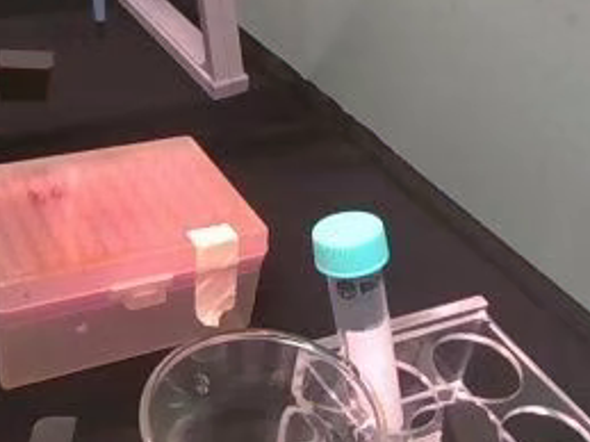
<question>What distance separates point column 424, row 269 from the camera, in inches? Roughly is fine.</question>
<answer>18 in</answer>
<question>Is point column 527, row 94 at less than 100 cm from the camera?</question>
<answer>yes</answer>
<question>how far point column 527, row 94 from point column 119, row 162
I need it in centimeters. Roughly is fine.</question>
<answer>50 cm</answer>
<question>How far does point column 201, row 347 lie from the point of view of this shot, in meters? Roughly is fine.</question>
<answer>0.18 m</answer>
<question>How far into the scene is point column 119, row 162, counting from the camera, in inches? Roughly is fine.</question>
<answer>16 in</answer>
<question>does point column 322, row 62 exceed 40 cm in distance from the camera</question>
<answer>yes</answer>
